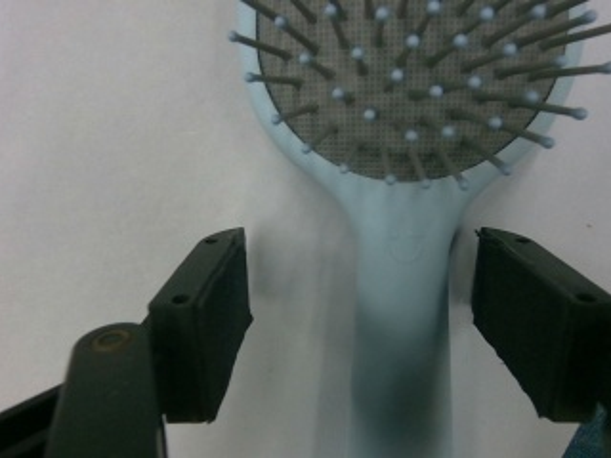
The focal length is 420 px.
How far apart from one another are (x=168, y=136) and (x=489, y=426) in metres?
0.120

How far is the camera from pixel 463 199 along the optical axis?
0.081 m

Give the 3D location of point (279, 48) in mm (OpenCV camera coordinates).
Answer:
(-5, -35, 80)

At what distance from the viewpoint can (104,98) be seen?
0.376ft

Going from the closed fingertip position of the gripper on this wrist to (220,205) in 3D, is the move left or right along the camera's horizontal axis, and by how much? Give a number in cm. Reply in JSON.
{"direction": "left", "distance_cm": 3.9}

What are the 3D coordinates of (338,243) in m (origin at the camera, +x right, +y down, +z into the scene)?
(0.009, 0.004, 0.112)

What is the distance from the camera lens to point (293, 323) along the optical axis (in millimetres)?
117

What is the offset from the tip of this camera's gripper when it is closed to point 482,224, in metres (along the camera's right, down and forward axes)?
(0.030, -0.009, -0.006)

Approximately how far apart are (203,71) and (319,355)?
0.274 feet

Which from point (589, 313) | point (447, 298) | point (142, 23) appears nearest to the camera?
point (589, 313)

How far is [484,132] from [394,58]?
0.022 m

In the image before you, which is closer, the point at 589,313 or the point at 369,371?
the point at 589,313

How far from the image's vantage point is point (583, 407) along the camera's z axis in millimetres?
65

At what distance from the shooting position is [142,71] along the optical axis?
0.112 m

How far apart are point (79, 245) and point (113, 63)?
0.168 ft

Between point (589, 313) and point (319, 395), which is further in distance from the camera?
point (319, 395)

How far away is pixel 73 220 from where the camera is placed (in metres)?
0.121

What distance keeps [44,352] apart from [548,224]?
0.148 meters

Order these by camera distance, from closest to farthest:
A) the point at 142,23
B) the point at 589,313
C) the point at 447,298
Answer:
the point at 589,313, the point at 447,298, the point at 142,23

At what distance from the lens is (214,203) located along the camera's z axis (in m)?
0.115

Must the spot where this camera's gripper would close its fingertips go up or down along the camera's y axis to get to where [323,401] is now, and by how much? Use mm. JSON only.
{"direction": "down", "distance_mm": 42}

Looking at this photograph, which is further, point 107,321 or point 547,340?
point 107,321

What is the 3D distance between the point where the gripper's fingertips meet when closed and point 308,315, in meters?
0.023

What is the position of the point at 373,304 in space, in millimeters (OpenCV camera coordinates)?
(14, 16, 85)

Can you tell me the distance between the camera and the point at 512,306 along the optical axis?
7.7cm

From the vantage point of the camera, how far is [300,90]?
81 mm
